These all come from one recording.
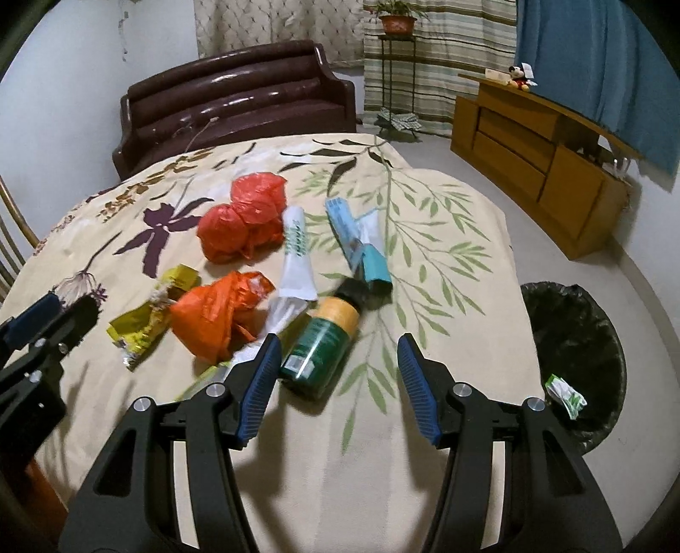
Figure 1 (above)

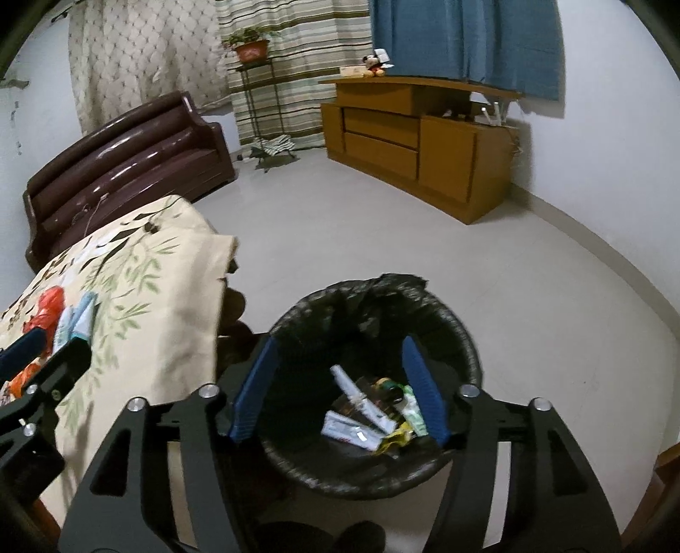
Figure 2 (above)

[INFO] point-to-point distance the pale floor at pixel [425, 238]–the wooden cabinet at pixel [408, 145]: 530mm
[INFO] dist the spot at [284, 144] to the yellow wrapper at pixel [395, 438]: 2220mm
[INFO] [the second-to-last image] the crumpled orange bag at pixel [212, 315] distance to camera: 116mm
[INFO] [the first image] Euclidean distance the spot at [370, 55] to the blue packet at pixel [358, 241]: 2597mm
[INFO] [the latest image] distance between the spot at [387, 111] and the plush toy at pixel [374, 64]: 452mm
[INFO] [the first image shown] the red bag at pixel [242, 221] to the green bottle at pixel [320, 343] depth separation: 56mm
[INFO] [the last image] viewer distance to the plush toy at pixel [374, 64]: 1256mm
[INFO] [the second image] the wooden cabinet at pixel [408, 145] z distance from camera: 1249mm
